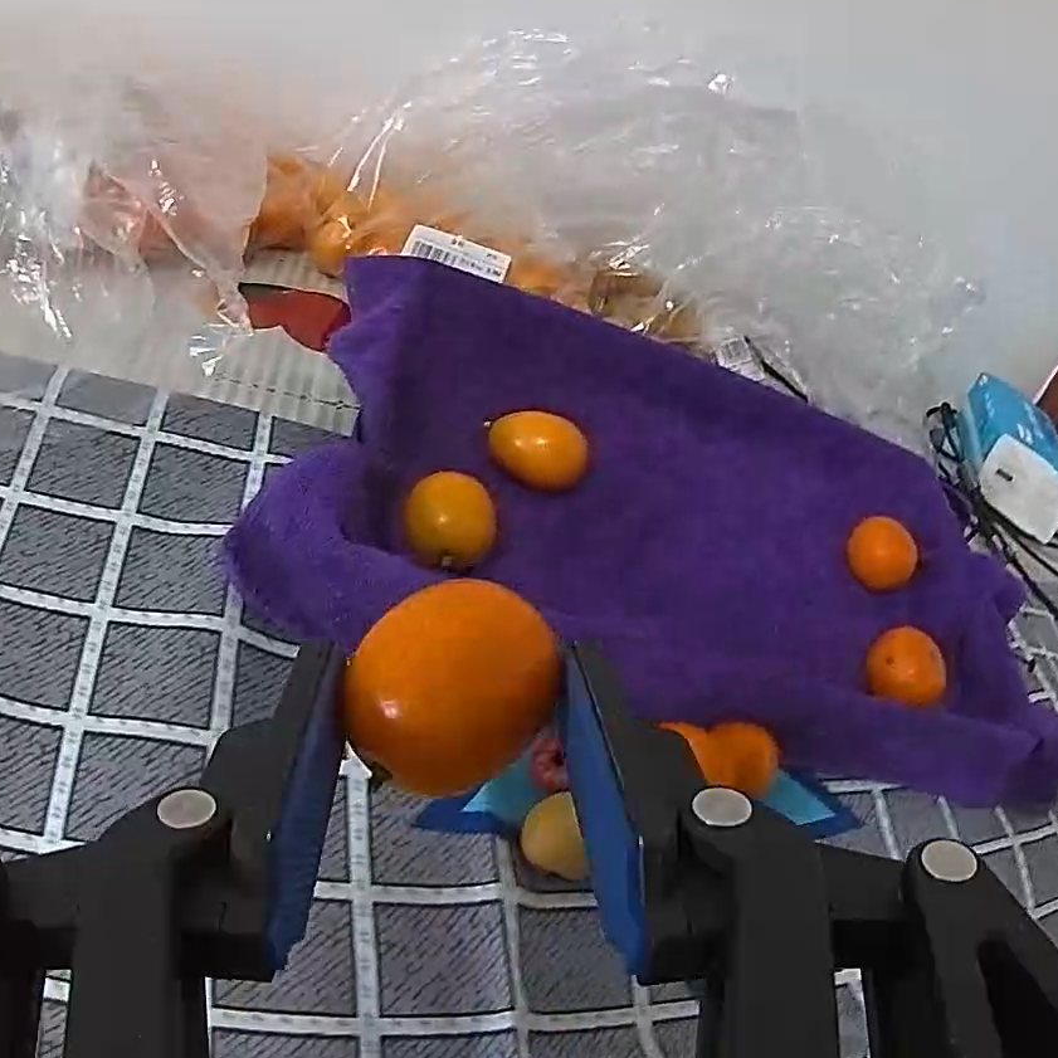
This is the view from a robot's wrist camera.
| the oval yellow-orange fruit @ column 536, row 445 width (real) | 4.0 cm |
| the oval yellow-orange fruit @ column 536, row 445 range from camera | 31.3 cm |
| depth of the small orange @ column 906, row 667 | 27.8 cm |
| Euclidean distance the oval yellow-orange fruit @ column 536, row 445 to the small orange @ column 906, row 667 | 18.6 cm |
